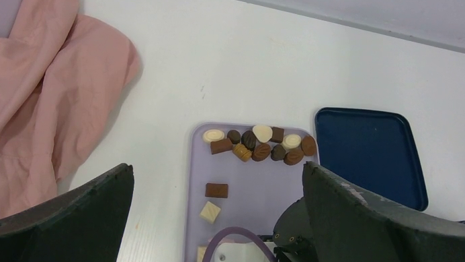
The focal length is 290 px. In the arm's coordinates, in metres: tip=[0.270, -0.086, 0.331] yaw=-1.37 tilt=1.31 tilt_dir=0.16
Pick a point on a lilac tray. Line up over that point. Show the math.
Lilac tray: pixel (265, 182)
Going straight down, the gripper lands at: (192, 232)
Gap right in the image ≈ 0.116 m
Gap up in the image ≈ 0.078 m
Image right, in the arm's axes = (cos(yaw), sin(yaw)) = (cos(-1.37), sin(-1.37)) = (0.199, -0.980)
Image up, in the arm's axes = (-sin(yaw), cos(yaw)) = (0.980, 0.199)
Move = gap right · image right + gap up · image up = 0.116 · (0.199, -0.980) + 0.078 · (0.980, 0.199) = (0.100, -0.098) m
Target = tip + move = (0.270, -0.086) + (0.100, -0.098) = (0.370, -0.184) m
Distance to move = √(0.100² + (-0.098)²) = 0.140 m
Lined up to begin with (within 0.02 m)? 0.140 ≥ 0.02, so no
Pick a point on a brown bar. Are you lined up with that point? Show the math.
Brown bar: pixel (217, 190)
Going straight down, the gripper lands at: (192, 232)
Gap right in the image ≈ 0.035 m
Gap up in the image ≈ 0.061 m
Image right, in the arm's axes = (cos(yaw), sin(yaw)) = (cos(-1.37), sin(-1.37)) = (0.199, -0.980)
Image up, in the arm's axes = (-sin(yaw), cos(yaw)) = (0.980, 0.199)
Move = gap right · image right + gap up · image up = 0.035 · (0.199, -0.980) + 0.061 · (0.980, 0.199) = (0.067, -0.022) m
Target = tip + move = (0.270, -0.086) + (0.067, -0.022) = (0.337, -0.108) m
Distance to move = √(0.067² + (-0.022)²) = 0.071 m
Lined up (within 0.02 m)? 0.071 ≥ 0.02, so no
